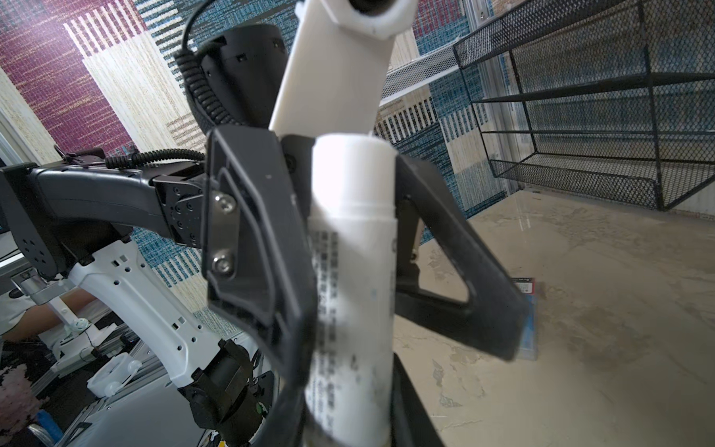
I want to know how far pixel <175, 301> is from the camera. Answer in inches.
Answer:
about 14.5 inches
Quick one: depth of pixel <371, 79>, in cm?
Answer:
about 11.8 centimetres
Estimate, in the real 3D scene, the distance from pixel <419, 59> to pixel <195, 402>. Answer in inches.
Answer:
about 29.0 inches
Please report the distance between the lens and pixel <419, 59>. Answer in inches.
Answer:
about 24.6 inches
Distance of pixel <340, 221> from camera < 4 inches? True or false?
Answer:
true
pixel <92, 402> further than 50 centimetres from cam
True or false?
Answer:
true
